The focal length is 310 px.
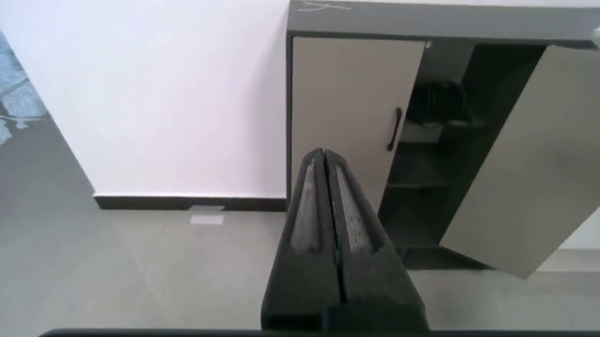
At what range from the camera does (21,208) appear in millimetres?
866

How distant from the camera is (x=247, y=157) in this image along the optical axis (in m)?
0.78

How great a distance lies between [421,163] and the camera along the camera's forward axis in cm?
71.5

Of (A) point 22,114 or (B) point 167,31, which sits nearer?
(B) point 167,31

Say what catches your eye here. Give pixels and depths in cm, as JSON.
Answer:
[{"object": "shelves", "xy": [422, 184], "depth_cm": 66.2}]

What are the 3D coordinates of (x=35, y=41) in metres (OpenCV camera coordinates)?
(-0.512, -0.252, 0.589)

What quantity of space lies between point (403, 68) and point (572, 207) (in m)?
0.41

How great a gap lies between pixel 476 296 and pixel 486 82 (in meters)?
0.52

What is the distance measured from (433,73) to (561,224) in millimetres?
383

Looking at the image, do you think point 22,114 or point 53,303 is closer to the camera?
point 53,303

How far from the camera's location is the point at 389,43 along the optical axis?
1.362 ft

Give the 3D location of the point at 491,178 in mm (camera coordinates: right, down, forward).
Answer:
(363, 12, 578)

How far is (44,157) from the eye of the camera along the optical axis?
1027 millimetres

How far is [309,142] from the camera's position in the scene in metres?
0.51

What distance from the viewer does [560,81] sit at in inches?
17.60

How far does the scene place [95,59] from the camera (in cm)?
61.4

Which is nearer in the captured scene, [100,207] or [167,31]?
[167,31]

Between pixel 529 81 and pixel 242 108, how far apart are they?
531 mm
